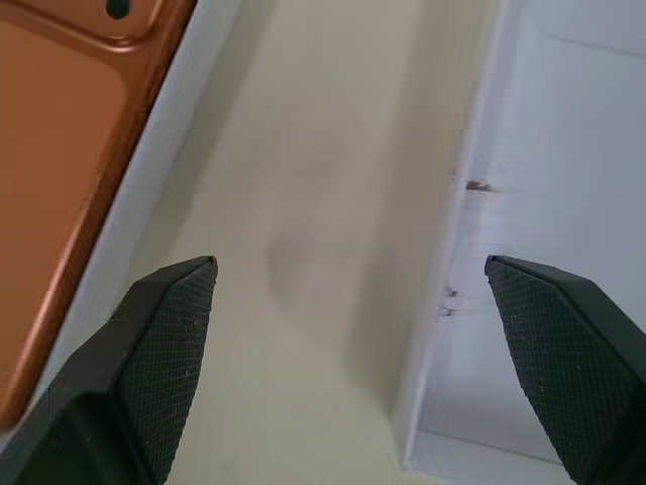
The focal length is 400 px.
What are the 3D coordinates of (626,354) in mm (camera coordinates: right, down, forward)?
(47, 17, 60)

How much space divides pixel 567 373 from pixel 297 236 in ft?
0.27

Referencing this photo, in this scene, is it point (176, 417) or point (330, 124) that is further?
point (330, 124)

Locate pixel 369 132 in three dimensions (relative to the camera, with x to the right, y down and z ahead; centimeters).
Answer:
(1.7, -3.6, 13.1)

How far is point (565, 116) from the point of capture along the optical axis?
0.412 feet

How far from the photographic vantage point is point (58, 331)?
0.10 metres

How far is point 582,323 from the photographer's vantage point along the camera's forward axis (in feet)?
0.22

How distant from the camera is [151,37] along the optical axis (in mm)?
109

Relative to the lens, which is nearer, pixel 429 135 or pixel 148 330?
pixel 148 330

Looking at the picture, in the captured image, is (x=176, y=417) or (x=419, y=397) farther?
(x=419, y=397)

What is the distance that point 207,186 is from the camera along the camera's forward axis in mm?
129

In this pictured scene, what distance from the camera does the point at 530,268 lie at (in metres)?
0.09

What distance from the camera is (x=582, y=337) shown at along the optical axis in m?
0.07

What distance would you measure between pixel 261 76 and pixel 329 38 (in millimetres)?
26

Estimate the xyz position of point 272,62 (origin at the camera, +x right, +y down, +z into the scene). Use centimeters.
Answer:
(-1.5, -6.0, 13.2)

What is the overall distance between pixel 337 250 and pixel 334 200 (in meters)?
0.02

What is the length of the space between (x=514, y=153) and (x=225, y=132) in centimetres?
9.3

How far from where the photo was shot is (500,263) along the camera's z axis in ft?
0.32

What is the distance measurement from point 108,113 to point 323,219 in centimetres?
6.9

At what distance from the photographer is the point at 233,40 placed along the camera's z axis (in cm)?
13.2

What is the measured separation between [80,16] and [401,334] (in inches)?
5.14
